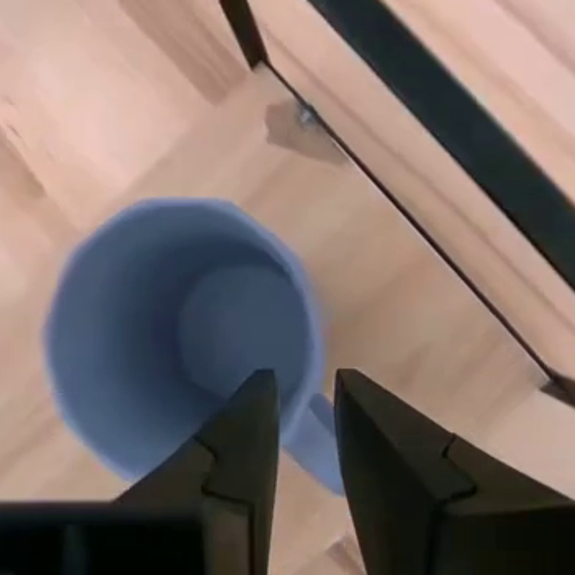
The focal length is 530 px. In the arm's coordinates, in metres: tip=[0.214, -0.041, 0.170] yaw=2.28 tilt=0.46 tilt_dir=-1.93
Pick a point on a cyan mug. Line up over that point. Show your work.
Cyan mug: at (185, 310)
Going straight down, the gripper lands at: (359, 351)
Gap right in the picture ~ -0.080 m
Gap up in the picture ~ 0.019 m
Picture right, in the arm's axes = (cos(yaw), sin(yaw)) = (cos(2.28), sin(2.28)) = (-0.651, 0.759)
Picture up, in the arm's axes = (-sin(yaw), cos(yaw)) = (-0.759, -0.651)
Move = gap right * picture right + gap up * picture up = -0.080 * (-0.651, 0.759) + 0.019 * (-0.759, -0.651) = (0.038, -0.073) m
Target = tip + move = (0.214, -0.041) + (0.038, -0.073) = (0.252, -0.114) m
Distance to move = sqrt(0.038**2 + (-0.073)**2) = 0.082 m
Already lined up (within 0.02 m)? 0.082 >= 0.02, so no
